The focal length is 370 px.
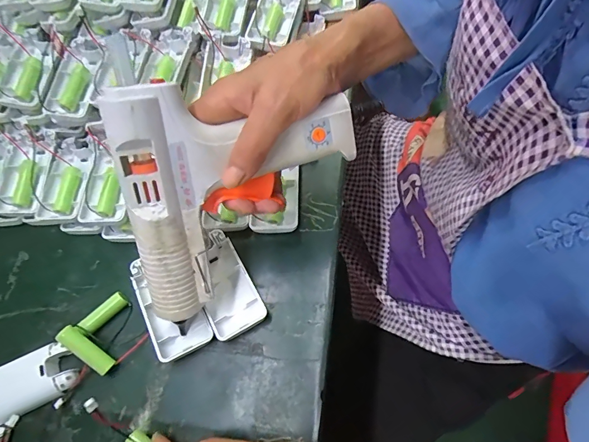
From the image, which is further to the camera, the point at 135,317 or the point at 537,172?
the point at 135,317

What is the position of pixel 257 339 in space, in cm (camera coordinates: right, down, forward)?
(-3.1, 9.9, 30.9)

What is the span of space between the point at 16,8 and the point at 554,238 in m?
0.538

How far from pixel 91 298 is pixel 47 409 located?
92 mm

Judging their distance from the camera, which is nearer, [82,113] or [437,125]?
[82,113]

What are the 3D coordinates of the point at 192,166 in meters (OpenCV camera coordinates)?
(-0.069, -0.036, 0.247)

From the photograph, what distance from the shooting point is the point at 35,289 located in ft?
1.141

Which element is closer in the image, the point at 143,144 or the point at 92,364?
the point at 143,144

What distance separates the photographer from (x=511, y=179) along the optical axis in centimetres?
22.0

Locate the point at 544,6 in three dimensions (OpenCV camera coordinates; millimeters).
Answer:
(100, -86, 148)

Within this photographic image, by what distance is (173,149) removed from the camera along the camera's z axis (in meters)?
0.238

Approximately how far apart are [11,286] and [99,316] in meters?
0.109

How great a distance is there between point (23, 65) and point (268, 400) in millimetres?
406

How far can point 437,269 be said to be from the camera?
457 millimetres

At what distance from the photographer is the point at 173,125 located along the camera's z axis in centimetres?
23.4

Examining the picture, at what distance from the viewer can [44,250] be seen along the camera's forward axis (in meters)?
0.368

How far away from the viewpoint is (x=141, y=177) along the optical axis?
242 millimetres

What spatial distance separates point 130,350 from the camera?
12.19 inches

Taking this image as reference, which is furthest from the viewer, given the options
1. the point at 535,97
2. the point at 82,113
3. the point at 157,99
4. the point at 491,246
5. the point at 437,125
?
the point at 437,125

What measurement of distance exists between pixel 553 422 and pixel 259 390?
0.785 metres

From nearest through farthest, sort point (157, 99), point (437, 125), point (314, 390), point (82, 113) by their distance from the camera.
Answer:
point (157, 99), point (314, 390), point (82, 113), point (437, 125)

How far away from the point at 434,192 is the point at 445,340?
0.175m

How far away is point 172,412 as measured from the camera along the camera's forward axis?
0.953 feet
